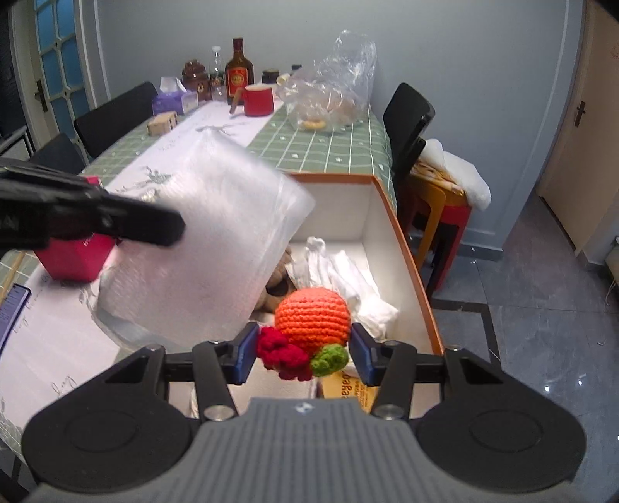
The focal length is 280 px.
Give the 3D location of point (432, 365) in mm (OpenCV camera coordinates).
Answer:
(42, 35, 86)

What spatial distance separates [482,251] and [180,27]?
1.87m

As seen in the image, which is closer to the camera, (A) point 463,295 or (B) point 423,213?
(B) point 423,213

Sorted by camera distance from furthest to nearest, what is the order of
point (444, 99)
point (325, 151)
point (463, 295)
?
point (463, 295) → point (444, 99) → point (325, 151)

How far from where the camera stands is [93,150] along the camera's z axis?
0.67 m

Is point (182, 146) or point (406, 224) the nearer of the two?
point (182, 146)

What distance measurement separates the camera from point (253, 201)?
166 mm

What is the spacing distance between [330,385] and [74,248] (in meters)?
0.37

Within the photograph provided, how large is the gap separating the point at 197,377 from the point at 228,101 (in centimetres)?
104.9

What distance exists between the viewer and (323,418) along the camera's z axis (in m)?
0.05

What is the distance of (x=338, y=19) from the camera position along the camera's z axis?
29.59 inches

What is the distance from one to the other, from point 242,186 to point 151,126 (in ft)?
2.54

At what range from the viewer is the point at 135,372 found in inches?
2.78

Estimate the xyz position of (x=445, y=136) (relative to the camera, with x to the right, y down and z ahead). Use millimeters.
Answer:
(591, -524, 1038)

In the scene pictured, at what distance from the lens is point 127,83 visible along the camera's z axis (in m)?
0.97

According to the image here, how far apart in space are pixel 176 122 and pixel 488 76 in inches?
45.93

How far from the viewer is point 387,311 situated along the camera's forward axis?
278 millimetres

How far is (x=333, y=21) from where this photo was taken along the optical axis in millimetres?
758

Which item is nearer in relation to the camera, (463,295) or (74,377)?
(74,377)

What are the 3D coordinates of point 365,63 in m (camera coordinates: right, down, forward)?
(0.196, -0.649, 0.779)

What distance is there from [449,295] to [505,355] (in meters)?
0.42

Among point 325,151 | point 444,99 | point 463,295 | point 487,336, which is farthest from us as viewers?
point 463,295

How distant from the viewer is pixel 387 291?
31.8cm
